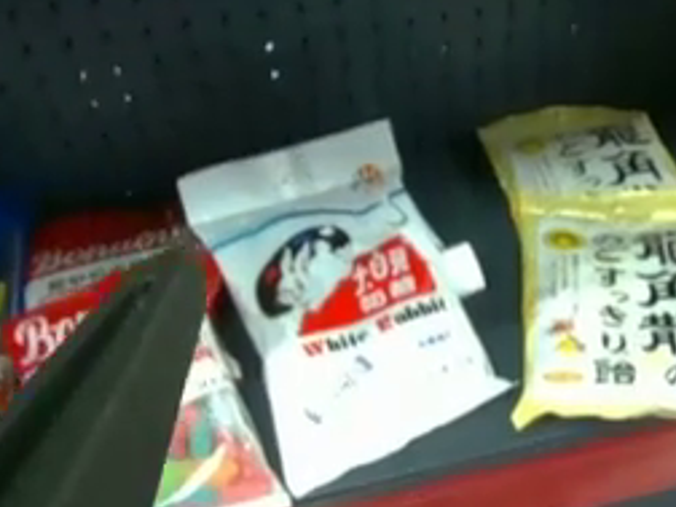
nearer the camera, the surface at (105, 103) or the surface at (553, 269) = The surface at (553, 269).
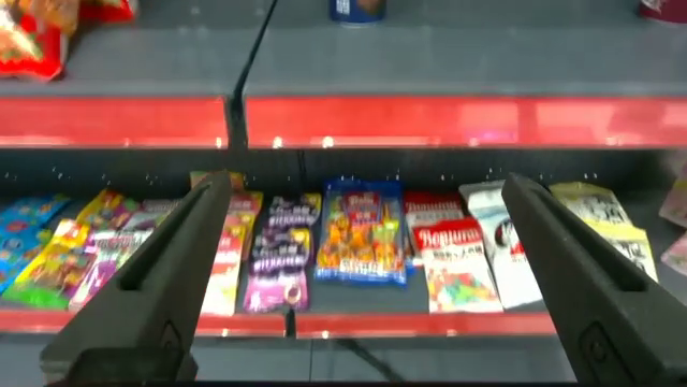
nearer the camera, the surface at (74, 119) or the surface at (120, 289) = The surface at (120, 289).
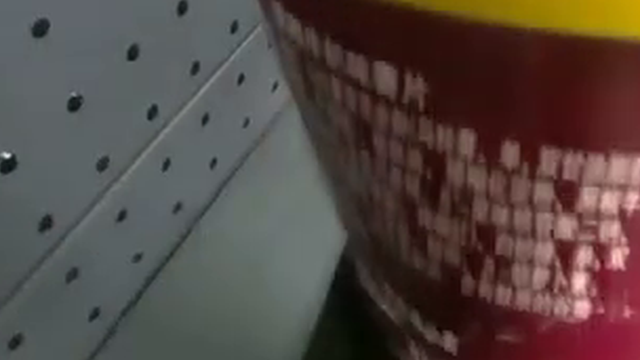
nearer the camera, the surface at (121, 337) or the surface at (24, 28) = The surface at (24, 28).
